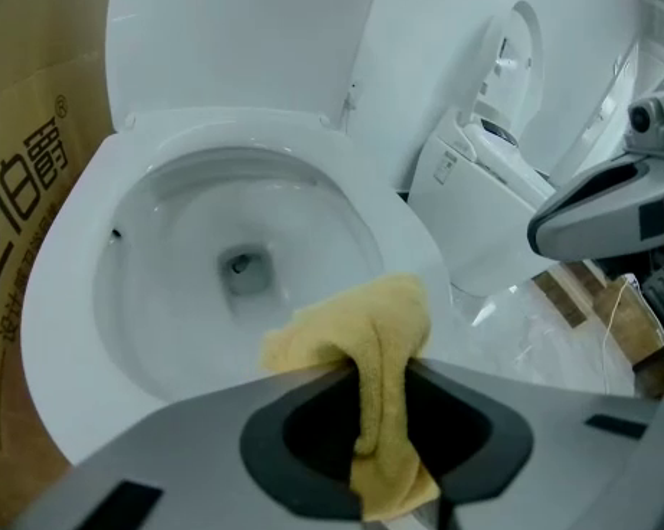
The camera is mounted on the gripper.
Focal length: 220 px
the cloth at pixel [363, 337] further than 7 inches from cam nope
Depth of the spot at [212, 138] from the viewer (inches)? 9.5 inches
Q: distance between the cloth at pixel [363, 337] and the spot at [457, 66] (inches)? 35.4 inches
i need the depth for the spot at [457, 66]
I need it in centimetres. 48.6 centimetres
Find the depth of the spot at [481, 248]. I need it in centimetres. 57.4 centimetres
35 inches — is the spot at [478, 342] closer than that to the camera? yep
